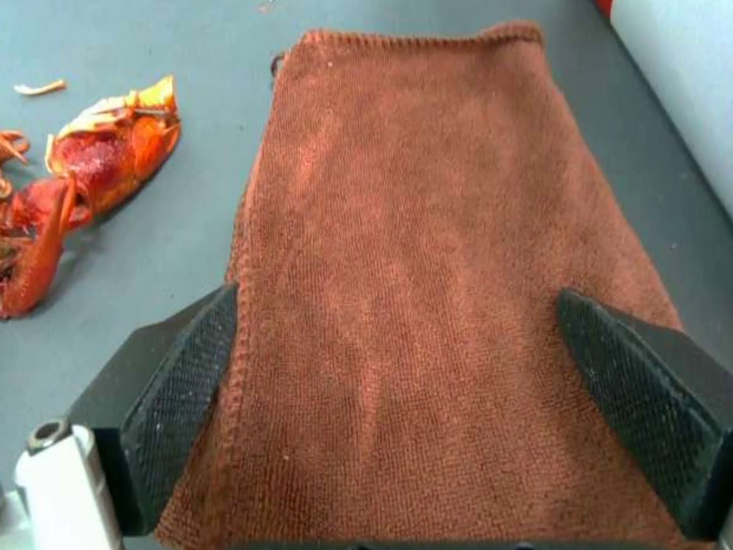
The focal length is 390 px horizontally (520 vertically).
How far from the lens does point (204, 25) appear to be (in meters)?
0.265

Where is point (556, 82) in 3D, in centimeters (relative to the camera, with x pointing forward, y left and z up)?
(20.2, -10.1, 7.6)

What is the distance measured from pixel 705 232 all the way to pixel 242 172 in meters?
0.196

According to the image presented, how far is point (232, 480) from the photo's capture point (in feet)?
0.340

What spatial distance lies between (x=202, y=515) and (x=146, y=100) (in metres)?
0.151

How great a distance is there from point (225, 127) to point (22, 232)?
0.094 meters

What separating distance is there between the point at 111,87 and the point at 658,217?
295 mm

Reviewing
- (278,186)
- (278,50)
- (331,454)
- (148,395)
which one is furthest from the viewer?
(278,50)

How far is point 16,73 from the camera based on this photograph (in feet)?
0.822

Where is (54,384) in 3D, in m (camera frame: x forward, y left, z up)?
(0.134, 0.111, -0.030)

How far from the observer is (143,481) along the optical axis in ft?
0.239

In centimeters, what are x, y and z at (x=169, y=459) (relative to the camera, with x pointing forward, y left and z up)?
(8.3, 4.3, -3.0)

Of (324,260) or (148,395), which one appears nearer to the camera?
(148,395)

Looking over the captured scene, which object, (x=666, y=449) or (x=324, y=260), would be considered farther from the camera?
(x=324, y=260)

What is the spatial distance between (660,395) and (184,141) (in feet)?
0.694

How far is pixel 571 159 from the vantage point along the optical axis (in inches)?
6.17

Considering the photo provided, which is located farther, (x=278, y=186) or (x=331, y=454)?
(x=278, y=186)

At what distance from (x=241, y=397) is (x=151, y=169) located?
0.117 m

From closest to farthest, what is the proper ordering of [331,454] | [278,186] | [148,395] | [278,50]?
[148,395], [331,454], [278,186], [278,50]

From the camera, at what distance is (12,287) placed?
0.142 metres

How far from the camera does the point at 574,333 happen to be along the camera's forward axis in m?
0.116

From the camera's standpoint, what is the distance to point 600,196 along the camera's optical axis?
0.149 m

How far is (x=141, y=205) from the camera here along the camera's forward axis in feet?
0.584
